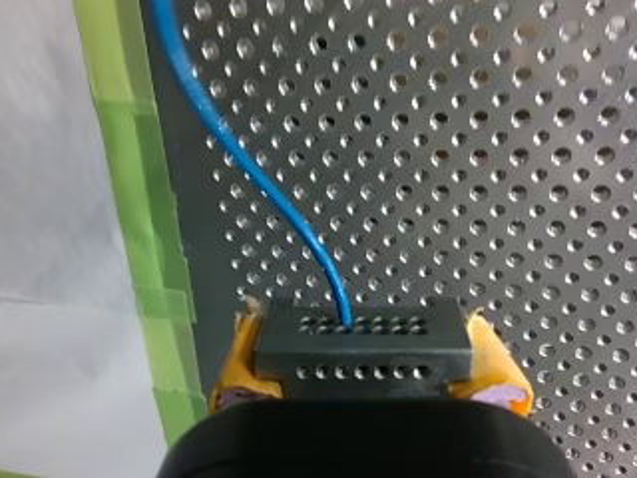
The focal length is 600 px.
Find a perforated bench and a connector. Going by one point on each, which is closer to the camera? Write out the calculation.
Perforated bench: pixel (574, 200), depth ≈ 31.1 cm
Connector: pixel (363, 361), depth ≈ 11.2 cm
Compare the depths: 11.2 < 31.1
Closer: connector
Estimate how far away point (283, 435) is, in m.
0.082
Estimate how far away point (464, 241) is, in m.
0.340
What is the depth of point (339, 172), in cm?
33.4
